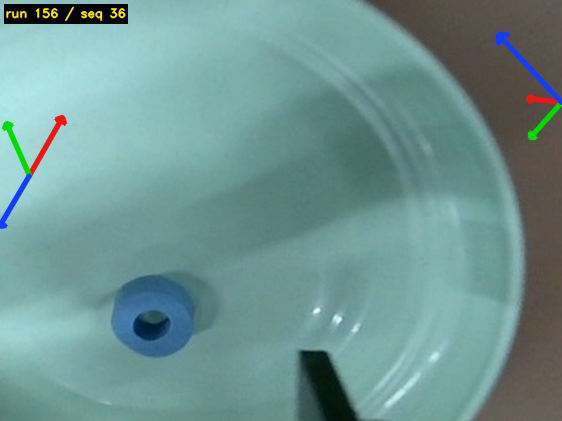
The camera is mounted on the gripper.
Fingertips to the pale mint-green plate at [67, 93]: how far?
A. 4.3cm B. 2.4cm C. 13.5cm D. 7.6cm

D

